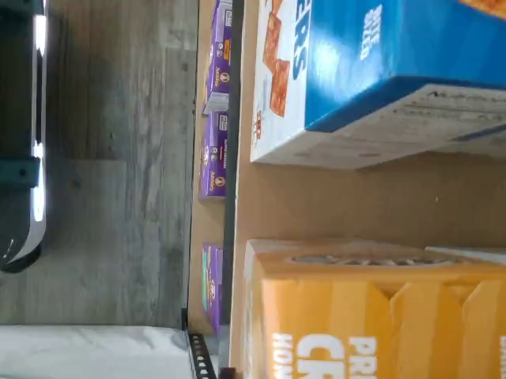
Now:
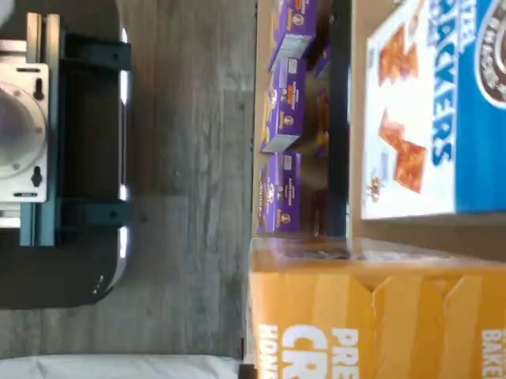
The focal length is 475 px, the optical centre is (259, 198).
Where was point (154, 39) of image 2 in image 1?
out of view
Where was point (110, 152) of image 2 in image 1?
[21, 105]
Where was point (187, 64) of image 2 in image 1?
[126, 19]
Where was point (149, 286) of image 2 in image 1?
[83, 255]
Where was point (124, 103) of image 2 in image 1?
[42, 51]
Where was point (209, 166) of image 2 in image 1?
[150, 130]
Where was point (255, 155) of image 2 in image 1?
[197, 117]
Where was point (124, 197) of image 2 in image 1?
[39, 155]
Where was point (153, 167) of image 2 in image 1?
[88, 129]
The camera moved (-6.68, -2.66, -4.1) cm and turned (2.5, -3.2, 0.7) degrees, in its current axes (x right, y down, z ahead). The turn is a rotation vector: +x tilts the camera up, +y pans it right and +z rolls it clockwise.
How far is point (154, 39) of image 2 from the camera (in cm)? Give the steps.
Match in image 1: out of view, so can't triangulate
Depth by eye ≈ 109.5 cm
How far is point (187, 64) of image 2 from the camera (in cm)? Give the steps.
Match in image 1: (126, 19)
Lens distortion: small
Corrected for the turn = (126, 19) rotated by (-2.5, 3.2, -0.7) degrees = (154, 46)
Shift in x = 154 - 187 = -33 px
Pixels from centre = 154 - 259 = -105 px
Depth = (focal length × move right - pixels from centre × move ahead) / shift = (475 × (-6.68) - (-105) × (-4.1)) / (-33) = (-3173 - 430.5) / (-33) = -3603.5 / (-33) = 109.2 cm
